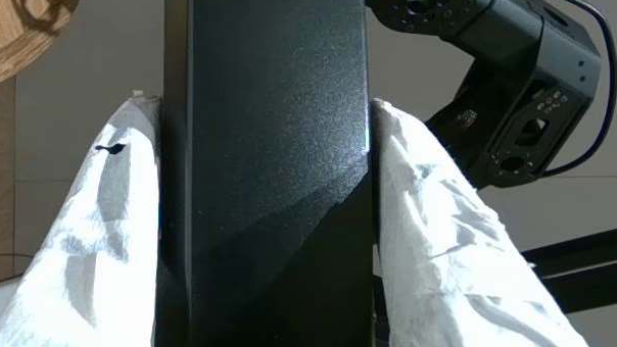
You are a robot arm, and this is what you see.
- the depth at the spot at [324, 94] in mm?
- That's 111 millimeters.
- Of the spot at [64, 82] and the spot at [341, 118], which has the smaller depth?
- That would be the spot at [341, 118].
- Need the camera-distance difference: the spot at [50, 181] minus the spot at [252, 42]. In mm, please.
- by 1129 millimeters
